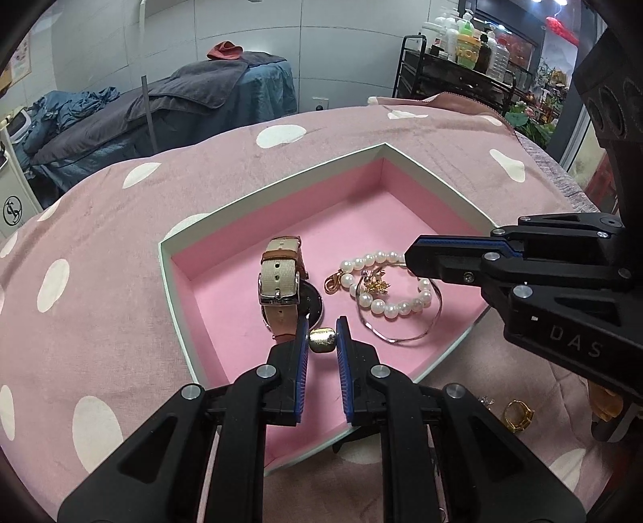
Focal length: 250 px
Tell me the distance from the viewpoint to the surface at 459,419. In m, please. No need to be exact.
0.05 metres
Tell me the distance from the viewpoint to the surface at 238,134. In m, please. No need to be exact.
0.31 metres
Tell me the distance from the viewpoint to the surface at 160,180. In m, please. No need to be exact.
0.24 metres
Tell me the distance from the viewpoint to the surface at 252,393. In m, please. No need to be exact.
0.07 metres
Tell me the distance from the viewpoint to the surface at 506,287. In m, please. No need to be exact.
0.07 metres
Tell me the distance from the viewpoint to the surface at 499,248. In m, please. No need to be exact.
0.09 metres
